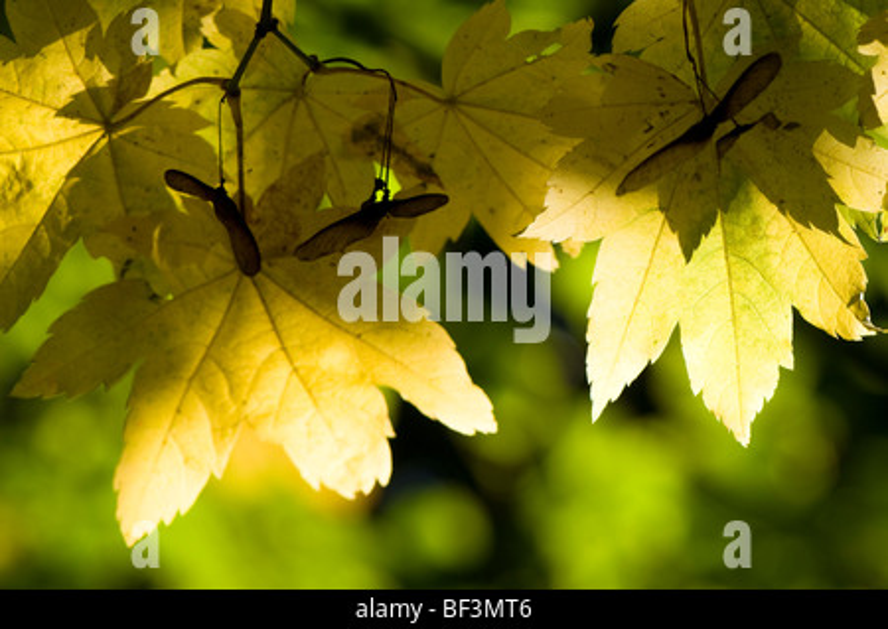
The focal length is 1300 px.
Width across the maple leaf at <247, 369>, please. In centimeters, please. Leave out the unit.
9.3

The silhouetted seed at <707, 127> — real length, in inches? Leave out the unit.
1.6

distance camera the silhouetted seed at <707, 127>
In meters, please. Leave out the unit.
0.244

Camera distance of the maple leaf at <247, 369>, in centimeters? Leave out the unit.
26.9

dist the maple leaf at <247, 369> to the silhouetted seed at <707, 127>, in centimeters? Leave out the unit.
10.5

